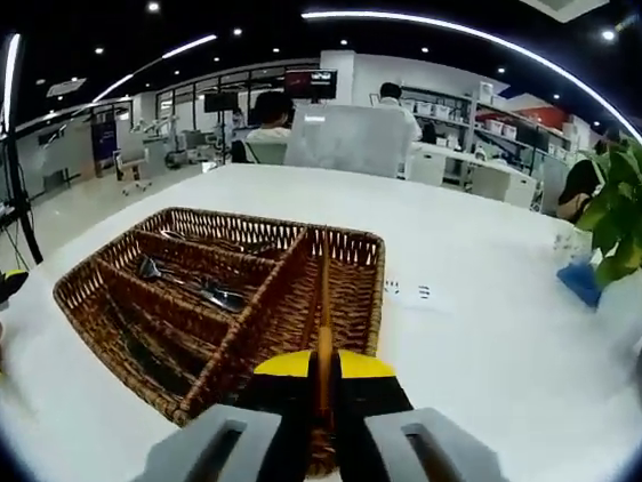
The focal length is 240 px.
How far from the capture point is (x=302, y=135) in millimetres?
898

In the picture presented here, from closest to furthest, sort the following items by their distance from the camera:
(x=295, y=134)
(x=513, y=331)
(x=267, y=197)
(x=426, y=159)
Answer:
(x=513, y=331)
(x=267, y=197)
(x=295, y=134)
(x=426, y=159)

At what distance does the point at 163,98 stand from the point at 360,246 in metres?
6.325

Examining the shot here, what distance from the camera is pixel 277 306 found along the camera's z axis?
0.738 ft

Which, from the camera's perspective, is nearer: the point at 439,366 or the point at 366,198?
the point at 439,366

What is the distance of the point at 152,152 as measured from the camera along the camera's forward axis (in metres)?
3.402

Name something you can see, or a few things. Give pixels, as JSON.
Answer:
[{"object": "slim brown-gold utensil", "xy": [326, 338]}, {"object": "potted green plant", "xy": [628, 218]}]

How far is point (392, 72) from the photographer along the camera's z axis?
10.705ft

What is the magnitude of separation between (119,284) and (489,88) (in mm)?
4813

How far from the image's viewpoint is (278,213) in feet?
1.508

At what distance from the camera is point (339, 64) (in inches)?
136.28

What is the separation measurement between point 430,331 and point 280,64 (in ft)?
17.572

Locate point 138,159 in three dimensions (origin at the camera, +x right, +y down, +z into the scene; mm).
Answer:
(-3185, -1440, 3149)

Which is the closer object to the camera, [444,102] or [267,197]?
[267,197]

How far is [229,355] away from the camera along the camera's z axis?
0.477ft

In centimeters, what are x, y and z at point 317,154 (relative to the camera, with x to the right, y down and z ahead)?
(-1.5, -33.6, 89.7)

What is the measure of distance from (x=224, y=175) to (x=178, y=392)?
27.92 inches

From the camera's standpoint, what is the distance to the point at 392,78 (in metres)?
3.311
